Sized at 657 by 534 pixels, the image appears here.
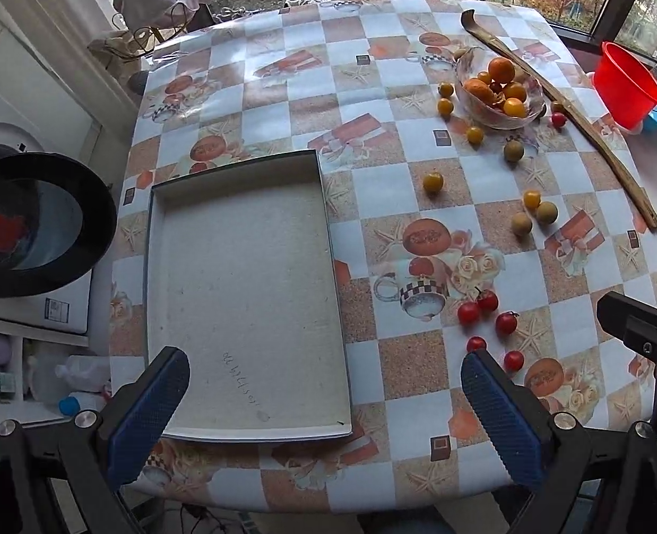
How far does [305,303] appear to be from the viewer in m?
0.329

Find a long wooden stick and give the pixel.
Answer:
[581, 123]

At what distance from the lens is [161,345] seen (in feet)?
1.085

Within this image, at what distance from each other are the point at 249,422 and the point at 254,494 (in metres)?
0.084

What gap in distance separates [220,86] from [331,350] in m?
0.414

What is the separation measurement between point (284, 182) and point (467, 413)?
320mm

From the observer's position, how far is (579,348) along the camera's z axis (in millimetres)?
283

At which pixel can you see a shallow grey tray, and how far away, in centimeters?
(240, 296), 33.7 centimeters

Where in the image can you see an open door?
[22,222]

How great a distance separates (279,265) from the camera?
0.342 meters

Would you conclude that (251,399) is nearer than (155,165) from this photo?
Yes

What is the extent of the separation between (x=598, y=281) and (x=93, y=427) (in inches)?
17.93

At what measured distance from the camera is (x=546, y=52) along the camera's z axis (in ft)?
1.276

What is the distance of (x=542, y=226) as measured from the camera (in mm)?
324

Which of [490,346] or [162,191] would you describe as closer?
[490,346]

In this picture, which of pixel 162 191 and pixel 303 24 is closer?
pixel 162 191

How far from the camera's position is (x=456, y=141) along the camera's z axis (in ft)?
1.192

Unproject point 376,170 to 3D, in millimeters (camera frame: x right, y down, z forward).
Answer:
(56, -111, 363)

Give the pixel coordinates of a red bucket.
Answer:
(625, 84)

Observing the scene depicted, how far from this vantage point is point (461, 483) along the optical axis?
259mm

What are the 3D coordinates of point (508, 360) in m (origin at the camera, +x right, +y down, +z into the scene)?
(0.179, 0.094, 0.282)
